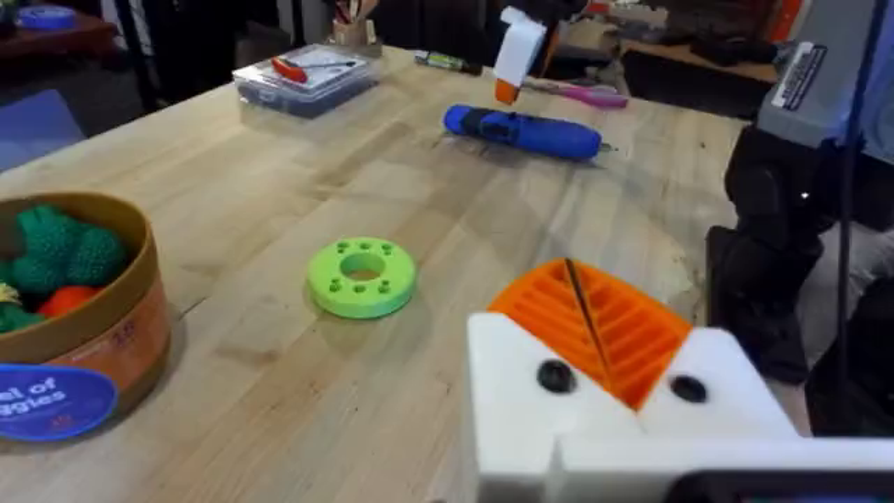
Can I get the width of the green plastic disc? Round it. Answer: about 3 in
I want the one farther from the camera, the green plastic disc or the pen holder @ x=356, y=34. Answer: the pen holder
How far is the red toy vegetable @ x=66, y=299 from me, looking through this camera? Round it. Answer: about 12 in
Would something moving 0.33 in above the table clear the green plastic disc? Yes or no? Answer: no
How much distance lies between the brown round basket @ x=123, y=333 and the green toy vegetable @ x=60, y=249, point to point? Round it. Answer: about 3 in
